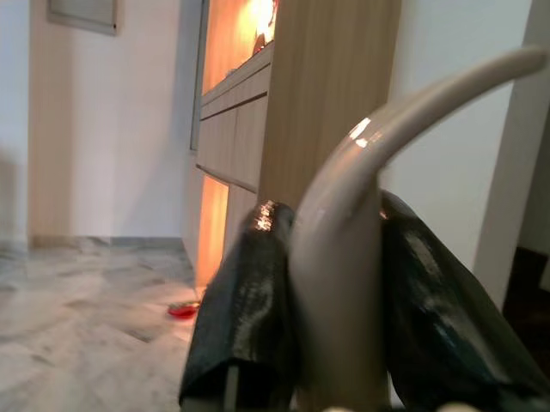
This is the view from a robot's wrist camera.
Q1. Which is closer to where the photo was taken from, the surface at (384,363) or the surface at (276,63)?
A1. the surface at (384,363)

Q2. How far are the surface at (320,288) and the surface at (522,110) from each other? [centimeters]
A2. 100.2 centimeters

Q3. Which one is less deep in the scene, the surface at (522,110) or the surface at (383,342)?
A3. the surface at (383,342)

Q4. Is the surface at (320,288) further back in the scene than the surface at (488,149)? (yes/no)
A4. no

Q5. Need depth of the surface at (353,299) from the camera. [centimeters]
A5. 6.4 centimeters

